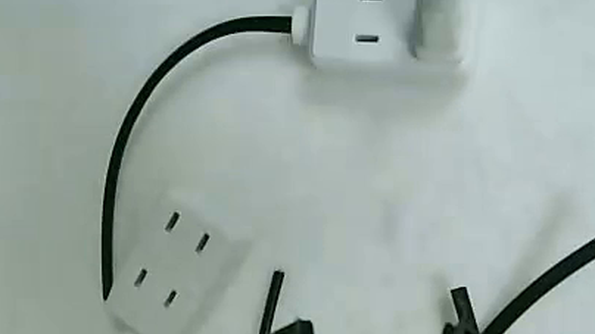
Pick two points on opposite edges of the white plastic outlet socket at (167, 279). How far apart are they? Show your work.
Actual size ≈ 3.1 cm
Edges: (131, 253), (210, 310)
Size in pixels = sqrt((210 - 131)^2 + (310 - 253)^2) = 97 px
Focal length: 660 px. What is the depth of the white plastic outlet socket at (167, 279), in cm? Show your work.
Depth = focal length * actual size / size in pixels = 660 * 3.1 / 97 = 21.1 cm
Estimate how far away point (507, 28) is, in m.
0.21
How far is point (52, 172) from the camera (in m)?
0.24
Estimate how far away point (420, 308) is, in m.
0.22
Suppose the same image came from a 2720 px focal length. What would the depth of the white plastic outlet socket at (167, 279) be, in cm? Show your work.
Depth = focal length * actual size / size in pixels = 2720 * 3.1 / 97 = 86.9 cm
